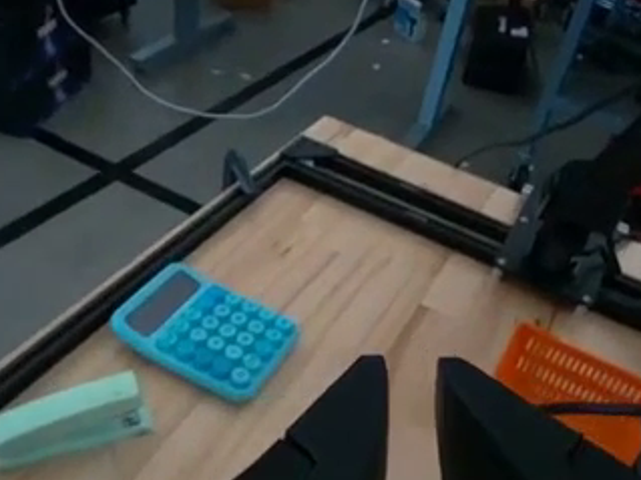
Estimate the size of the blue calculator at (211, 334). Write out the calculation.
True size ≈ 15.8 cm
Edges: (135, 294), (275, 368)
Apparent size = √((275 − 135)² + (368 − 294)²) = 158 px
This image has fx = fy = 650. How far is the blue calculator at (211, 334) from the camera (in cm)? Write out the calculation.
Distance from the camera = focal length × true size / apparent size = 650 × 15.8 / 158 = 65.0 cm
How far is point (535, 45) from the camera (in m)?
3.658
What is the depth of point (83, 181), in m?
2.176
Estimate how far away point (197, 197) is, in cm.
222.3
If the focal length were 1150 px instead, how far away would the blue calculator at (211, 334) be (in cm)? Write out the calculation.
Distance from the camera = focal length × true size / apparent size = 1150 × 15.8 / 158 = 115.0 cm
